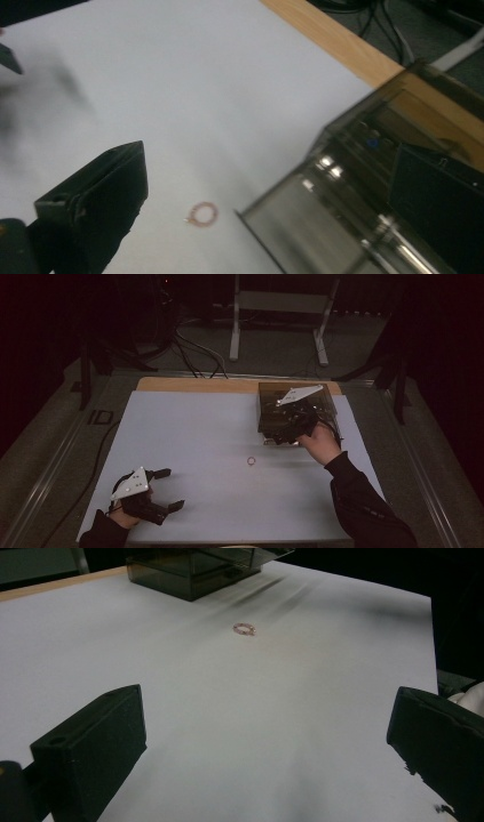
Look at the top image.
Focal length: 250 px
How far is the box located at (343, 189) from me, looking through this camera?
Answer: 21.6 cm
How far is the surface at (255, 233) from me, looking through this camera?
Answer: 24.3 cm
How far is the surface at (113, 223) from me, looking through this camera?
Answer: 6.8 cm
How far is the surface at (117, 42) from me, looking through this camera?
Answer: 37.9 cm
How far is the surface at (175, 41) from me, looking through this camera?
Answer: 38.4 cm
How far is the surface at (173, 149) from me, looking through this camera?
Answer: 29.3 cm
